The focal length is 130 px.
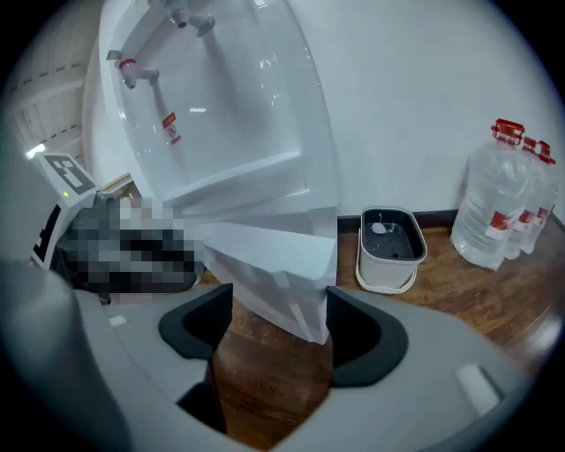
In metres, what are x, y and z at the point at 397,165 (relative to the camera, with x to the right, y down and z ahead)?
(0.352, -0.172, 0.311)

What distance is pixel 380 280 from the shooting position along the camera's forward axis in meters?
0.287

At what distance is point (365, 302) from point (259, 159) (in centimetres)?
15.1

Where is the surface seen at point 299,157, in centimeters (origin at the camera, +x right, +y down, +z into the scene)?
(1.5, -5.4, 10.4)

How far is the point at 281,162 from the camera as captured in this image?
0.104m

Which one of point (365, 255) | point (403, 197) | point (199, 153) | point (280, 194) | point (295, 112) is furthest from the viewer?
point (403, 197)

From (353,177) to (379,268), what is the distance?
278mm

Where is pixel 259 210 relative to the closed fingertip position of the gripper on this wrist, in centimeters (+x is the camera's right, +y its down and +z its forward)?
(-1.7, -6.5, 3.5)

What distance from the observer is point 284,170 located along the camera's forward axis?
0.354 ft

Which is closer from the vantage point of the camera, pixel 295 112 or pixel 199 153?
pixel 295 112

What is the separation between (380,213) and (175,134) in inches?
20.62

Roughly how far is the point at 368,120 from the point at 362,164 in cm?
13.0

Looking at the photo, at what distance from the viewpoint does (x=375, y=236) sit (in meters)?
0.348

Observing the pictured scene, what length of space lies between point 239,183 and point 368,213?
0.410 m

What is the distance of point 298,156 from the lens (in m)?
0.103

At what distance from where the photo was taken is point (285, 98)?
0.277 ft

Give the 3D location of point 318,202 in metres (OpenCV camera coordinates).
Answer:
(0.035, -0.019, 0.125)

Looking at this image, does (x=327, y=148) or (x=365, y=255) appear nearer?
(x=327, y=148)

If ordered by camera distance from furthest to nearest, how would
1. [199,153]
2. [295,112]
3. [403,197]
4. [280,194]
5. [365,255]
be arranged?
[403,197], [365,255], [199,153], [280,194], [295,112]

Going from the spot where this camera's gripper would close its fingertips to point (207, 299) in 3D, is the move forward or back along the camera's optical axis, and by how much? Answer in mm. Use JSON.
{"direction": "back", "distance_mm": 48}

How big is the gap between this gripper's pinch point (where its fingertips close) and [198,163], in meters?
0.182

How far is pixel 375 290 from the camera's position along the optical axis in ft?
0.998

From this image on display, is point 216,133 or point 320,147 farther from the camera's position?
point 216,133

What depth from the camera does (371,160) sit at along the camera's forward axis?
33.3 cm

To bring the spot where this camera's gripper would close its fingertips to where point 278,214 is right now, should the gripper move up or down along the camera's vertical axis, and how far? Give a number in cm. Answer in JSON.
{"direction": "up", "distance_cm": 6.1}

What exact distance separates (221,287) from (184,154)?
0.626ft

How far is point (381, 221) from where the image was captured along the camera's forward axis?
0.371 m
